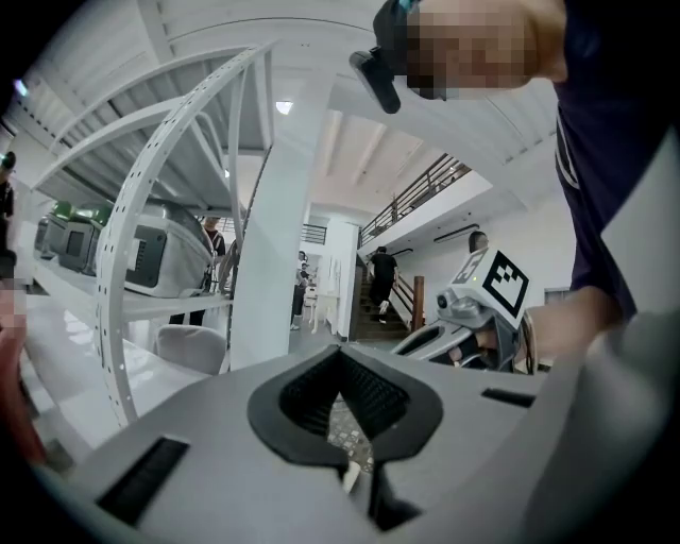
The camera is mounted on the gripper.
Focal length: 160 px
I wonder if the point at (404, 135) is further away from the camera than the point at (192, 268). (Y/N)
Y
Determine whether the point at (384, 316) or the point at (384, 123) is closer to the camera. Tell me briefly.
Pretty sure it's the point at (384, 123).
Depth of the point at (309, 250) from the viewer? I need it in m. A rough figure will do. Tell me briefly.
The depth is 5.8m.
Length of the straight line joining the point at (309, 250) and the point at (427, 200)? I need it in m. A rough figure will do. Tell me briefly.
approx 4.2m
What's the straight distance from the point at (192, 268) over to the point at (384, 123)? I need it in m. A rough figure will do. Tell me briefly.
That's roughly 1.8m.
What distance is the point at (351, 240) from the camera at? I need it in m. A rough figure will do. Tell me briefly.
Around 2.9m.
